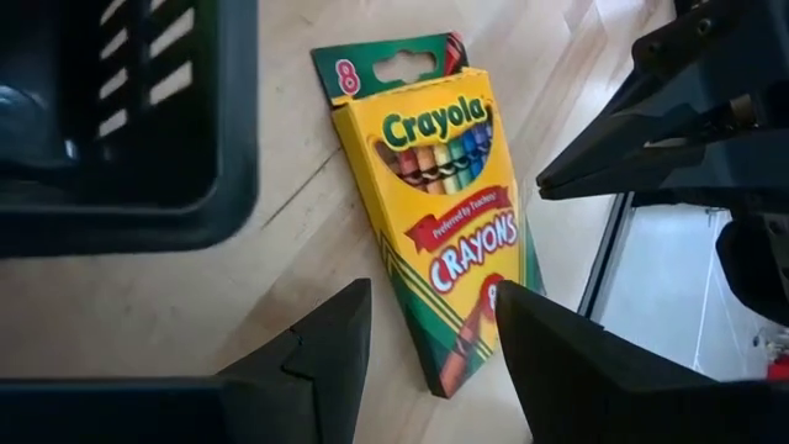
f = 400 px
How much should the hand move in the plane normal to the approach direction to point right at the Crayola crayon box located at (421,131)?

0.3 cm to the left / 4.0 cm up

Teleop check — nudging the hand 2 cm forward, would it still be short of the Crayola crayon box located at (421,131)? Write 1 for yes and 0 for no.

1

